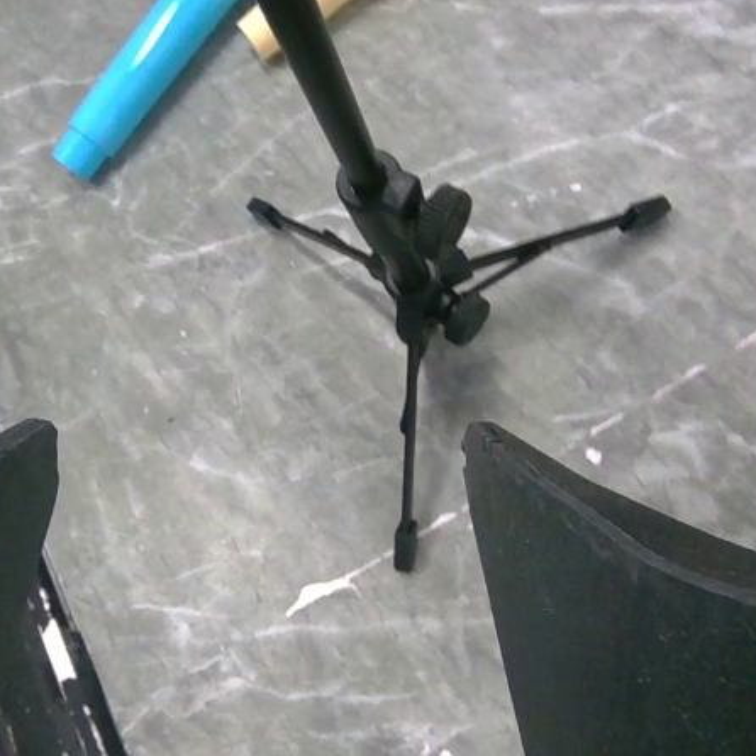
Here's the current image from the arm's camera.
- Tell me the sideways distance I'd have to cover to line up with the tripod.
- right by 1.6 in
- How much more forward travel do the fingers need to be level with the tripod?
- 3.1 in
